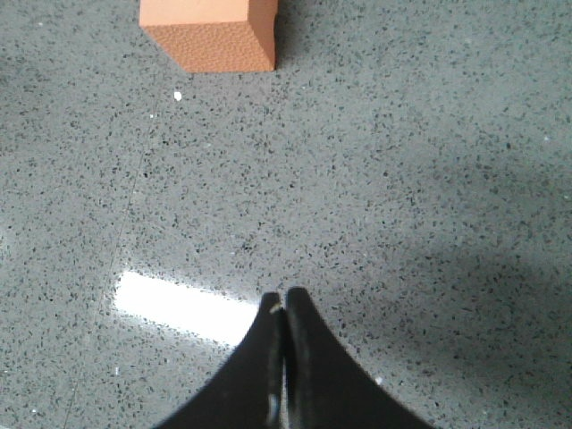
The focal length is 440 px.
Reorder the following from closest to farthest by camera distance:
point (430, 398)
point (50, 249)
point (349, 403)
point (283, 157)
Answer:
point (349, 403) → point (430, 398) → point (283, 157) → point (50, 249)

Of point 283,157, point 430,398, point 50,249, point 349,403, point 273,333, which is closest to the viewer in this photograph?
point 349,403

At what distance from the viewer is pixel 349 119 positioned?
0.871ft

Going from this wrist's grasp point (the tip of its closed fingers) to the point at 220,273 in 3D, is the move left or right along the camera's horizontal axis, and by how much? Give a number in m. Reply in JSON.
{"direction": "left", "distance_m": 0.041}

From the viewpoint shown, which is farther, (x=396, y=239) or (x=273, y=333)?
(x=396, y=239)

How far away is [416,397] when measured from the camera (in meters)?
0.24

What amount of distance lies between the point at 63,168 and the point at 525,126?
288 mm

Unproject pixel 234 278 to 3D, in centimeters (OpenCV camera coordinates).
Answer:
(-2.9, 4.5, 26.5)

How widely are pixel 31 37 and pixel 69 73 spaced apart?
0.145ft

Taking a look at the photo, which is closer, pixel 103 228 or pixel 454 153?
pixel 454 153

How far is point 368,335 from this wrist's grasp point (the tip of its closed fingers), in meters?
0.14

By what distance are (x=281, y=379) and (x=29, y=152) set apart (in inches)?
11.45

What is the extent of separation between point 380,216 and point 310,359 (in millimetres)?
182

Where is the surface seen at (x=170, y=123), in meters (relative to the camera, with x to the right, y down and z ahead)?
(-0.074, -0.053, 0.289)

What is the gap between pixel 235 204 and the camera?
272mm

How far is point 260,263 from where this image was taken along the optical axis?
10.37 inches

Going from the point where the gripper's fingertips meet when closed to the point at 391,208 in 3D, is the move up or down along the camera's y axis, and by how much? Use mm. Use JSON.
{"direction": "up", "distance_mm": 29}

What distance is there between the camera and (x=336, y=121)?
0.27 m

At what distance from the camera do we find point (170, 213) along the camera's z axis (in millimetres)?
280

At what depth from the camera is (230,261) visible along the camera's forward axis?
10.52 inches

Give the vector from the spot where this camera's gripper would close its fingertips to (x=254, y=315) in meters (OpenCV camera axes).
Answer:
(-0.020, 0.033, 0.143)

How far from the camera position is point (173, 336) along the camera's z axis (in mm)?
267

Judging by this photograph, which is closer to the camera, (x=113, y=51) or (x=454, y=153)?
(x=454, y=153)

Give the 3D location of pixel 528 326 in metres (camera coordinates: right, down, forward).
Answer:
(0.128, 0.064, 0.231)

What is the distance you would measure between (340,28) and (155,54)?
4.88 inches

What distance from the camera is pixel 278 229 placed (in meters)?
0.26

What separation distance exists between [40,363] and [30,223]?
0.297 ft
